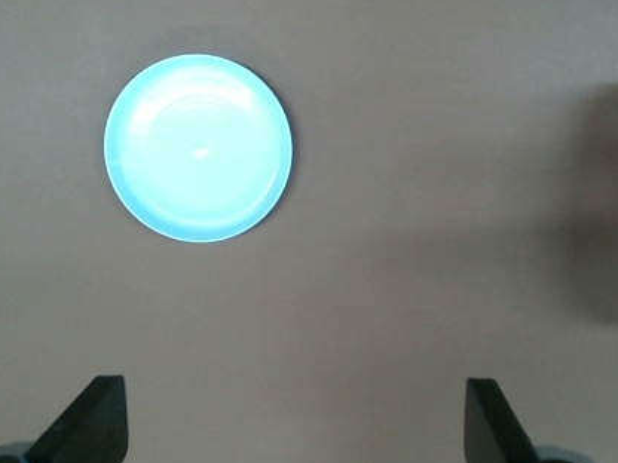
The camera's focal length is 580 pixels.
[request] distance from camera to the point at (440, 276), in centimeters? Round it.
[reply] It's 60 cm away.
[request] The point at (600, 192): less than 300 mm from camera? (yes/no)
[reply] no
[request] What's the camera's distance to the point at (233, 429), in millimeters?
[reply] Approximately 639 mm.
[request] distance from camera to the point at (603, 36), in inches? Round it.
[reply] It's 21 in away.
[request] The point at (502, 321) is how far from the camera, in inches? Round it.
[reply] Approximately 24 in.
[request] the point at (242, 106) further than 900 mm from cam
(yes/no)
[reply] no
